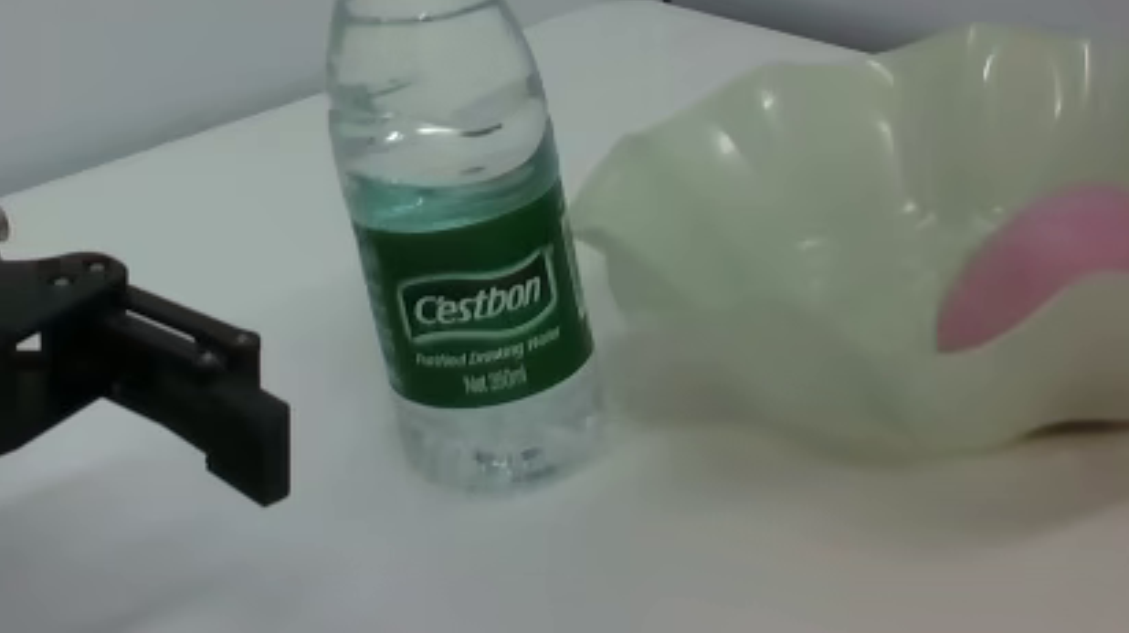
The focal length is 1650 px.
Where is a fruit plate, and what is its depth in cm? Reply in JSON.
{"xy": [782, 234], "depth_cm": 54.1}
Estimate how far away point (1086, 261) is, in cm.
40.8
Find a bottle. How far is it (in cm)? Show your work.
Location: (442, 132)
Edge pixels: (343, 186), (553, 144)
Size in the image = sqrt((553 - 343)^2 + (186 - 144)^2) = 214 px
True size: about 5.7 cm
Depth = focal length * true size / size in the image = 1650 * 5.7 / 214 = 43.9 cm
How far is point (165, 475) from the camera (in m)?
0.518
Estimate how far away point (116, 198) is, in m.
0.793
